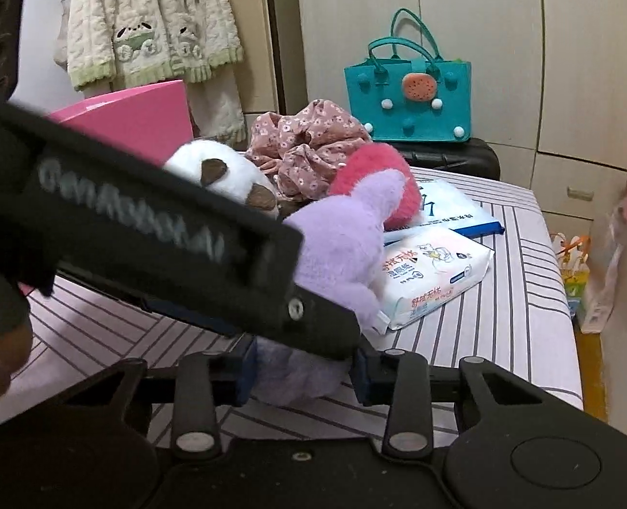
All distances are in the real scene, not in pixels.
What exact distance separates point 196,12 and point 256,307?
118.1cm

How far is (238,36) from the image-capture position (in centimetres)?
100.4

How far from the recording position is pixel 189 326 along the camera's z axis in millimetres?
182

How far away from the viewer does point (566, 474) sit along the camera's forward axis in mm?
42

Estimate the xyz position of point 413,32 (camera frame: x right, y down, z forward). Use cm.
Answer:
(27.1, -59.2, 80.2)

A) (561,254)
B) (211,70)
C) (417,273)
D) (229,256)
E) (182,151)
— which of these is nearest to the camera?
(229,256)

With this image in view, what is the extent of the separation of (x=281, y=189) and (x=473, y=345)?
16.6 cm

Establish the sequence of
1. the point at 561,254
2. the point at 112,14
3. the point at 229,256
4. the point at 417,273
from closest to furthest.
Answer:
the point at 229,256, the point at 417,273, the point at 112,14, the point at 561,254

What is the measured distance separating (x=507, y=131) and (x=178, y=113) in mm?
883

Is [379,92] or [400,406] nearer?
[400,406]

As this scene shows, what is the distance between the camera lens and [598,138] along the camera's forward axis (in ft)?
2.446

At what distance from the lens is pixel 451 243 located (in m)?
0.198

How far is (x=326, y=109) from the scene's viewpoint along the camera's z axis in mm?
238

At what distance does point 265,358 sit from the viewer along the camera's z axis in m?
0.124

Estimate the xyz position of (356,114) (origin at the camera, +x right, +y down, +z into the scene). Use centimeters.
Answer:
(10.6, -33.9, 82.5)

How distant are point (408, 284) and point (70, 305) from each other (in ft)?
0.690

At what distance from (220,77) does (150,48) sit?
325 mm

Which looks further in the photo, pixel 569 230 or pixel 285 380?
pixel 569 230

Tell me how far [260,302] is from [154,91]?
319 millimetres

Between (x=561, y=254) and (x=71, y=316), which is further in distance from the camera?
(x=561, y=254)

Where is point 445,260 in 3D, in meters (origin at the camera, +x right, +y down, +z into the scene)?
(0.071, 0.003, 0.185)

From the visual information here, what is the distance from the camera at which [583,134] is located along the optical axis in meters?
0.764

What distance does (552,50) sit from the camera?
0.682 meters
